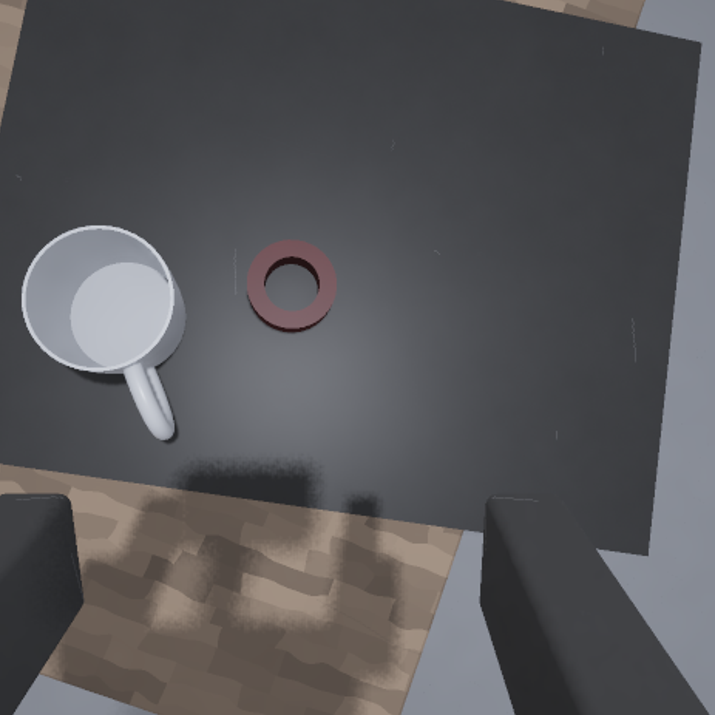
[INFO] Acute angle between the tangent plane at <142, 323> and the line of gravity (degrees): 90
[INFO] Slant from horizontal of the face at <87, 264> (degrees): 86
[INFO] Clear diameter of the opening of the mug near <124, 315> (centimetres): 6.9
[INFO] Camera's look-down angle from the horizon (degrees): 81
